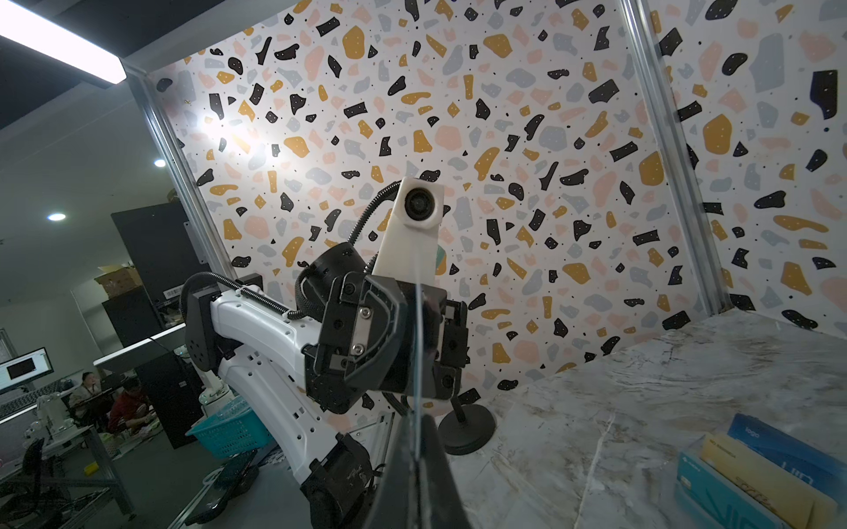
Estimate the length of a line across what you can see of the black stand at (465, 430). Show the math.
True size ≈ 10.2 cm
Opposite edges: (458, 454), (474, 403)
Size in the image = sqrt((474 - 458)^2 + (454 - 403)^2) = 53 px
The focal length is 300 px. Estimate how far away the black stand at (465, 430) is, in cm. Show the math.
Distance from the camera = focal length * true size / size in the image = 300 * 10.2 / 53 = 57.7 cm
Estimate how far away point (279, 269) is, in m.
0.734
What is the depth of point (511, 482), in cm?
43.7
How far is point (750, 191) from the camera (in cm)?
51.4
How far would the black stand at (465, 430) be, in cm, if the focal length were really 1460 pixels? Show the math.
Distance from the camera = focal length * true size / size in the image = 1460 * 10.2 / 53 = 281.0 cm
